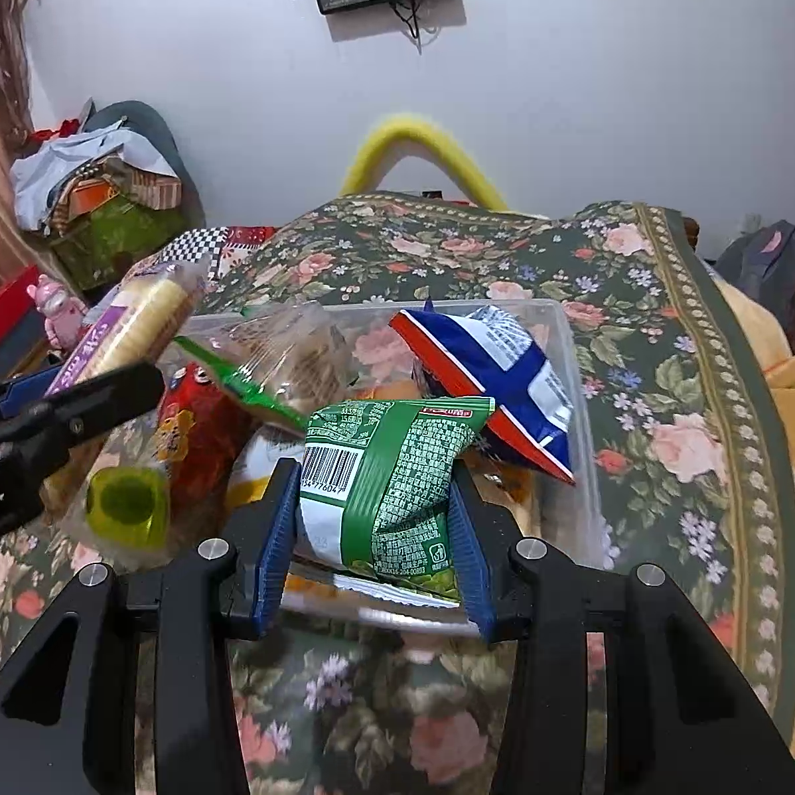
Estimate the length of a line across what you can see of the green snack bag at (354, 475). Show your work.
True span ≈ 4.0 cm
Edges: (302, 466), (448, 493)
Span in pixels = √((448 - 302)² + (493 - 466)²) = 148 px
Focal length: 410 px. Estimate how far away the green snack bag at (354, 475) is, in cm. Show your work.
Depth = focal length · true span / span in pixels = 410 · 4.0 / 148 = 11.1 cm
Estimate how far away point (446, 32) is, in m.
0.873
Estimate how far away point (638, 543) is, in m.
0.165
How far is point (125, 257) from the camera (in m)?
1.073
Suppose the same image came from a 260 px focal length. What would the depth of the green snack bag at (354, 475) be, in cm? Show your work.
Depth = focal length · true span / span in pixels = 260 · 4.0 / 148 = 7.0 cm
